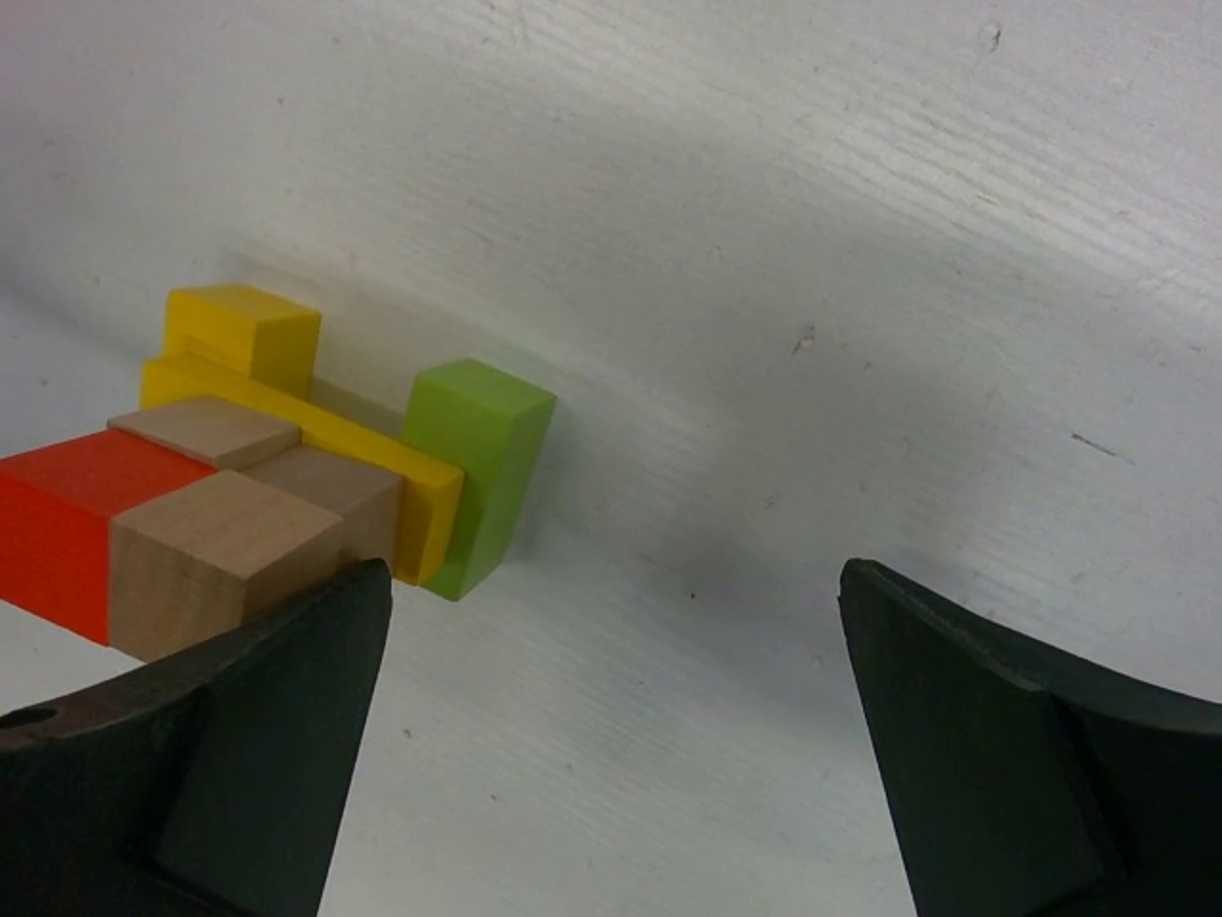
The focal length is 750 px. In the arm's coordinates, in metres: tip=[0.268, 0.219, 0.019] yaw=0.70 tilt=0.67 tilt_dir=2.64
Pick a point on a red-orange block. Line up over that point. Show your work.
Red-orange block: pixel (62, 491)
Going straight down, the gripper lands at: (658, 510)
Error right in the picture ≈ -0.074 m
Error up in the picture ≈ 0.024 m
Picture right, in the arm's axes = (cos(yaw), sin(yaw)) = (cos(0.70), sin(0.70)) = (0.765, 0.644)
Picture up, in the arm's axes = (-sin(yaw), cos(yaw)) = (-0.644, 0.765)
Move = error right × picture right + error up × picture up = -0.074 × (0.765, 0.644) + 0.024 × (-0.644, 0.765) = (-0.072, -0.029) m
New position = tip + move = (0.268, 0.219) + (-0.072, -0.029) = (0.196, 0.190) m
Distance to move = √((-0.072)² + (-0.029)²) = 0.078 m
Lined up before moving (within 0.02 m)? 0.078 ≥ 0.02, so no
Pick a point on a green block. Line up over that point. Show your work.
Green block: pixel (478, 419)
Going straight down, the gripper lands at: (658, 510)
Error right in the picture ≈ -0.033 m
Error up in the picture ≈ 0.026 m
Picture right, in the arm's axes = (cos(yaw), sin(yaw)) = (cos(0.70), sin(0.70)) = (0.765, 0.644)
Picture up, in the arm's axes = (-sin(yaw), cos(yaw)) = (-0.644, 0.765)
Move = error right × picture right + error up × picture up = -0.033 × (0.765, 0.644) + 0.026 × (-0.644, 0.765) = (-0.042, -0.001) m
New position = tip + move = (0.268, 0.219) + (-0.042, -0.001) = (0.226, 0.218) m
Distance to move = √((-0.042)² + (-0.001)²) = 0.042 m
Lined up before moving (within 0.02 m)? 0.042 ≥ 0.02, so no
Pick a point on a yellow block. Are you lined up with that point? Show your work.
Yellow block: pixel (252, 333)
Going straight down, the gripper lands at: (658, 510)
Error right in the picture ≈ -0.088 m
Error up in the picture ≈ 0.043 m
Picture right, in the arm's axes = (cos(yaw), sin(yaw)) = (cos(0.70), sin(0.70)) = (0.765, 0.644)
Picture up, in the arm's axes = (-sin(yaw), cos(yaw)) = (-0.644, 0.765)
Move = error right × picture right + error up × picture up = -0.088 × (0.765, 0.644) + 0.043 × (-0.644, 0.765) = (-0.095, -0.024) m
New position = tip + move = (0.268, 0.219) + (-0.095, -0.024) = (0.173, 0.195) m
Distance to move = √((-0.095)² + (-0.024)²) = 0.098 m
Lined up (within 0.02 m)? 0.098 ≥ 0.02, so no
